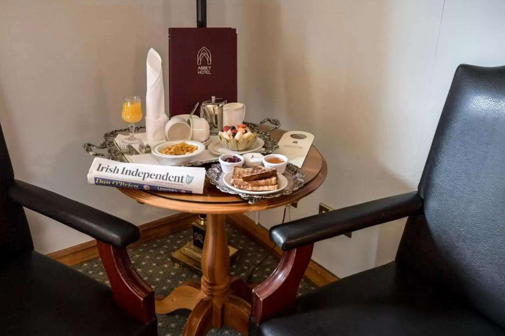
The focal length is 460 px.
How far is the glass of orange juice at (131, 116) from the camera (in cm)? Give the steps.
Endpoints: (130, 97), (134, 140)
Real span: about 14.5 cm
Span in pixels = sqrt((134 - 130)^2 + (140 - 97)^2) = 43 px
Distance = focal length * real span / span in pixels = 460 * 14.5 / 43 = 155.1 cm
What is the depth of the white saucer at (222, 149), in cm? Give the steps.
Endpoints: (207, 145), (263, 147)
Real span: about 17.2 cm
Span in pixels = sqrt((263 - 207)^2 + (147 - 145)^2) = 56 px
Distance = focal length * real span / span in pixels = 460 * 17.2 / 56 = 141.3 cm
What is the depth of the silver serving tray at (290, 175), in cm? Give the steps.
Endpoints: (209, 181), (304, 181)
Real span: about 25.2 cm
Span in pixels = 304 - 209 = 95 px
Distance = focal length * real span / span in pixels = 460 * 25.2 / 95 = 122.0 cm
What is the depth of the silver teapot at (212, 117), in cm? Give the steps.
Endpoints: (213, 96), (213, 133)
Real span: about 12.4 cm
Span in pixels = 133 - 96 = 37 px
Distance = focal length * real span / span in pixels = 460 * 12.4 / 37 = 154.2 cm
